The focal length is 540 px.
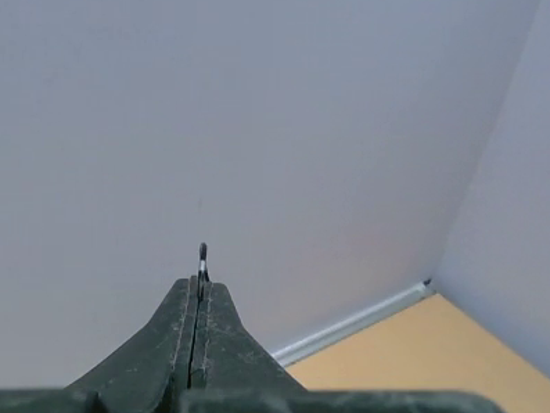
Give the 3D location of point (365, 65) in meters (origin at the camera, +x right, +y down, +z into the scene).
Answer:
(0.101, -0.160, 0.639)

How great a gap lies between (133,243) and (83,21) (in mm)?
240

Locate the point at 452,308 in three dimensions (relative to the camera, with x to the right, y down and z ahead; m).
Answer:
(0.323, 0.188, 1.020)

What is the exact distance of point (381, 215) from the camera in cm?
84.7

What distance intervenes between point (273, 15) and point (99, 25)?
173 mm

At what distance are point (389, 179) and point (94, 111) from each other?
1.557ft

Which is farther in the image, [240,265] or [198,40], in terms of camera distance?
[240,265]

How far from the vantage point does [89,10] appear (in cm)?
40.8

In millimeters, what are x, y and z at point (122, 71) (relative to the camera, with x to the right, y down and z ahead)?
(-129, -114, 453)

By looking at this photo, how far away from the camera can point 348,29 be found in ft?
1.938

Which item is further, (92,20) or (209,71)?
(209,71)

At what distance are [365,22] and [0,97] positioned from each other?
38.2cm

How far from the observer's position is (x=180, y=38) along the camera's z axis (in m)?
0.471

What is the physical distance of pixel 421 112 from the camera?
760 mm

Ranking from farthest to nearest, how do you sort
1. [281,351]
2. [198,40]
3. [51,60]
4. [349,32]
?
[281,351] > [349,32] > [198,40] > [51,60]

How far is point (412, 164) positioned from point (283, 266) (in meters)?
0.244

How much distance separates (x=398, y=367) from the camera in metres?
0.881

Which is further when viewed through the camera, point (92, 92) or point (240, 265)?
point (240, 265)

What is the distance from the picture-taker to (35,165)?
449mm

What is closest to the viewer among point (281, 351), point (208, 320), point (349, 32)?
point (208, 320)

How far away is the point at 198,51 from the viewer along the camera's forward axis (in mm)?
490

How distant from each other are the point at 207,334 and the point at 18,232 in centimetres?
43.5

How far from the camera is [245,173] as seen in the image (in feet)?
2.020
